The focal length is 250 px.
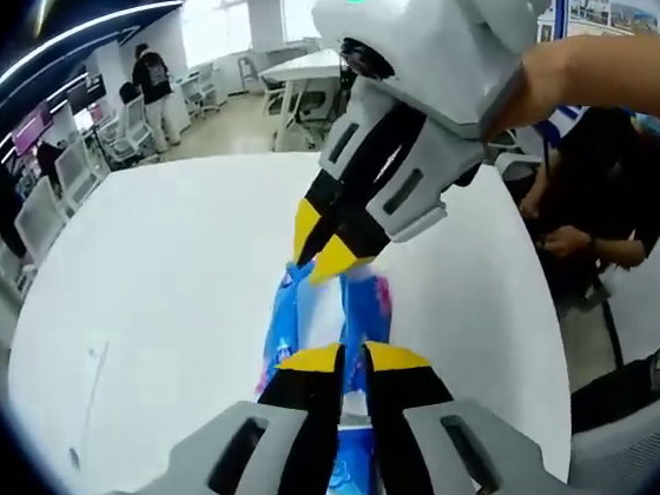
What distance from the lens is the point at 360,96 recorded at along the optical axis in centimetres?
11.8

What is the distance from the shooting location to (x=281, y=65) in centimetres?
165.6

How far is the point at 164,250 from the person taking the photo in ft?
1.07

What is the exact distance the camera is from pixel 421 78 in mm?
61

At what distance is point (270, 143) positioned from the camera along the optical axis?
7.490ft

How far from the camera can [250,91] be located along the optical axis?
3832mm

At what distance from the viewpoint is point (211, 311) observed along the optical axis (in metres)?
0.25

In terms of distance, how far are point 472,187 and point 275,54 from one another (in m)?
4.38

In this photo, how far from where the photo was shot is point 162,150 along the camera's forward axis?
2.60m

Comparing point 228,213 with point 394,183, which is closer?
point 394,183

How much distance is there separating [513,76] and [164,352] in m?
0.36

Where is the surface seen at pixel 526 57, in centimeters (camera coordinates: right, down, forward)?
(9.4, -9.4, 6.5)

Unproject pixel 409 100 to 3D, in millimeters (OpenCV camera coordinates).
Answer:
(31, -60, 85)

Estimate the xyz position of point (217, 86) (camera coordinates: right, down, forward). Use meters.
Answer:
(-2.146, -2.851, 3.501)

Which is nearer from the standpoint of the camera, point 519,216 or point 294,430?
point 294,430

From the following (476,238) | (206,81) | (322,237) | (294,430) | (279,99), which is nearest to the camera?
(294,430)

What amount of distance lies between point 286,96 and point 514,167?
64.26 inches

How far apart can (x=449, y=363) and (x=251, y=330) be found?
19.5 centimetres

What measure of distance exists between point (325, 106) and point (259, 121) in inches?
46.04

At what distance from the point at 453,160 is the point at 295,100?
81.62 inches

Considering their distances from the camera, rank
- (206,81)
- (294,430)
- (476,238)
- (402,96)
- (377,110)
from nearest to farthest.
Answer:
(294,430) < (402,96) < (377,110) < (476,238) < (206,81)

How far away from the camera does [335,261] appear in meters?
0.14
